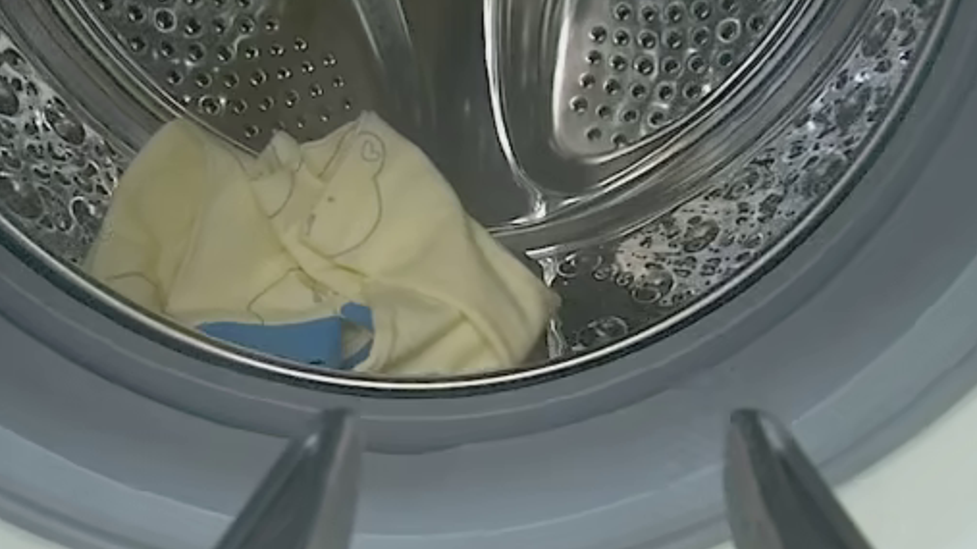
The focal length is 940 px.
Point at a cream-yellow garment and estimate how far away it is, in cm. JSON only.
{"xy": [266, 237], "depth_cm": 46.2}
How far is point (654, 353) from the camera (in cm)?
28.7
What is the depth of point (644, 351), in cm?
29.0
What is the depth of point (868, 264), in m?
0.237
